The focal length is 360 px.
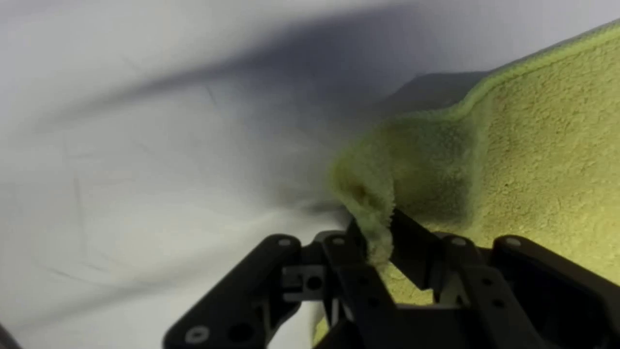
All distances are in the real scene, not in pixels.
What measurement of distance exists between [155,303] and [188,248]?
36 mm

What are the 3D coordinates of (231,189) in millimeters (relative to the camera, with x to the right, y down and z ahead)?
(-36, 6, 159)

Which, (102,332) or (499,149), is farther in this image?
(102,332)

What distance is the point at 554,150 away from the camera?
0.525ft

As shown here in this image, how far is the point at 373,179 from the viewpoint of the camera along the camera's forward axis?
15.6 centimetres

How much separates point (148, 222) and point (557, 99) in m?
0.187

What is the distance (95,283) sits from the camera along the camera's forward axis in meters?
0.170

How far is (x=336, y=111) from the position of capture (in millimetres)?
151

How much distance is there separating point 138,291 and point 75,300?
0.030m

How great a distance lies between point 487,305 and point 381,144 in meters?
0.082

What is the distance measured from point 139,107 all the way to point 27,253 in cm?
8.9

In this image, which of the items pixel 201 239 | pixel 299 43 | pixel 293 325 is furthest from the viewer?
pixel 201 239

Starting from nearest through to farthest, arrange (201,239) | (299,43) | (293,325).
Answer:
(293,325)
(299,43)
(201,239)

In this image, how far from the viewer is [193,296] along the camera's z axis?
6.97 inches

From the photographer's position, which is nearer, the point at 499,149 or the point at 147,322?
the point at 499,149

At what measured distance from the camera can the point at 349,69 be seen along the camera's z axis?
14.5 centimetres

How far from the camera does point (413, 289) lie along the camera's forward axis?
174 mm

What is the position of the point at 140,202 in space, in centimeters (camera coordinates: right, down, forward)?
(-7.6, 1.2, 15.8)

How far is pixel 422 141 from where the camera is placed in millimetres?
155

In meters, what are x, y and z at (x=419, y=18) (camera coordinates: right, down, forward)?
(0.042, -0.062, 0.140)

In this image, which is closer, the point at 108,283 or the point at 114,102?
the point at 114,102

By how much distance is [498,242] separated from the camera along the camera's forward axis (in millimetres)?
124

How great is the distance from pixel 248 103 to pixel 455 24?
8.9 cm
